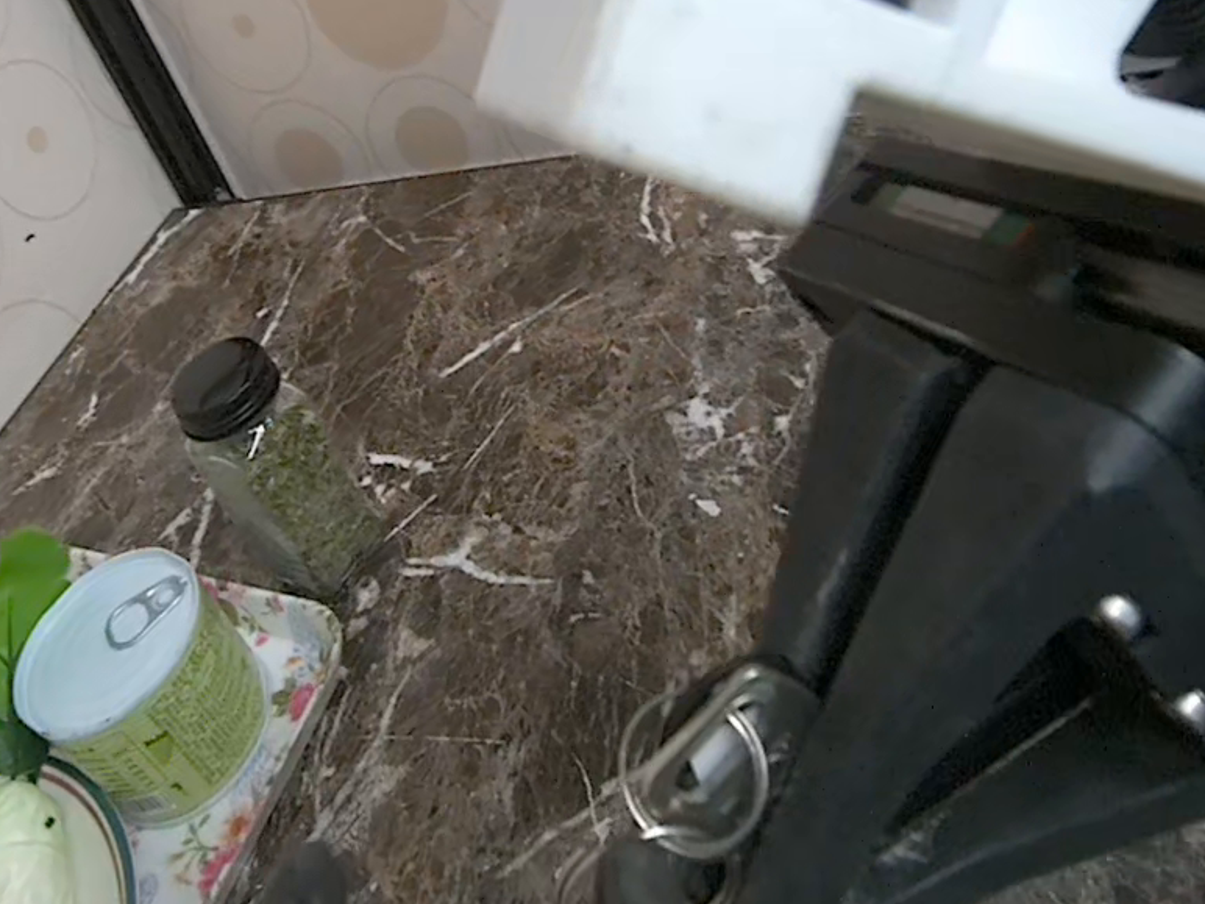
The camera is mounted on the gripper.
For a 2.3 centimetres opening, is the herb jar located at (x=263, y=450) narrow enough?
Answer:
no
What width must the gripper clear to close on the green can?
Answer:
roughly 9.3 centimetres
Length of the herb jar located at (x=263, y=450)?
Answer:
roughly 11.1 centimetres
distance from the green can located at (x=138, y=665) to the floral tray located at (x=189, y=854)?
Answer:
roughly 6.9 centimetres
